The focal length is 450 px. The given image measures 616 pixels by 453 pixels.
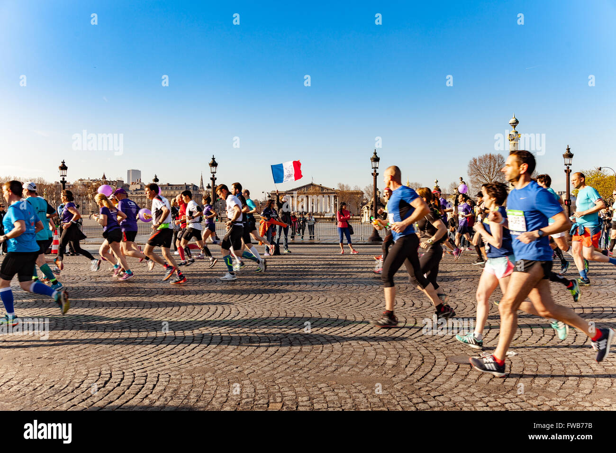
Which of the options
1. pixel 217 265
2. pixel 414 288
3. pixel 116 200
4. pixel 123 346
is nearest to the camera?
pixel 123 346

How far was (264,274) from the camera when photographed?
9.67m

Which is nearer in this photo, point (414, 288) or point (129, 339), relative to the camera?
point (129, 339)

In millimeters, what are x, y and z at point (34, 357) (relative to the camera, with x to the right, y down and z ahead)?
(-2491, 1199, 4090)

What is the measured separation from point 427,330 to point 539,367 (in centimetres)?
137

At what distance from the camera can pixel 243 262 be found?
963 cm

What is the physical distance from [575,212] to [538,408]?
566 cm

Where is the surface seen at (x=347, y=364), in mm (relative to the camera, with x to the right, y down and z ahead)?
(342, 1192, 3871)

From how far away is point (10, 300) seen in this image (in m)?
5.05

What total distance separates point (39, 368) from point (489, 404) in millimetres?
3592

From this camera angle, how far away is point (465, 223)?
43.1ft

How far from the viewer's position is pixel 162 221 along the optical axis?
27.1 ft

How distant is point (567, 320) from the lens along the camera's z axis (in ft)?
11.5

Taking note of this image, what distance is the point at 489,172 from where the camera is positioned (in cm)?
5488

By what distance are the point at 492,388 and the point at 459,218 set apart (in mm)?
10873

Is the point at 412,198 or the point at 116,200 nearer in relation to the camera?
the point at 412,198

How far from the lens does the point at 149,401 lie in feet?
10.2

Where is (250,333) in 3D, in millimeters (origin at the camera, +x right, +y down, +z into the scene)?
(-623, 1156, 4852)

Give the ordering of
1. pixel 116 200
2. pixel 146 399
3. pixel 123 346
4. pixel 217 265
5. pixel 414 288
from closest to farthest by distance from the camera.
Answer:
pixel 146 399 → pixel 123 346 → pixel 414 288 → pixel 116 200 → pixel 217 265

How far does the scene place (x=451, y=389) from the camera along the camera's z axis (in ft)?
10.9

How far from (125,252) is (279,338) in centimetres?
536

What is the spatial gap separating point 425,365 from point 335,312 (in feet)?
7.16

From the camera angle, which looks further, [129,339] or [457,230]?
[457,230]
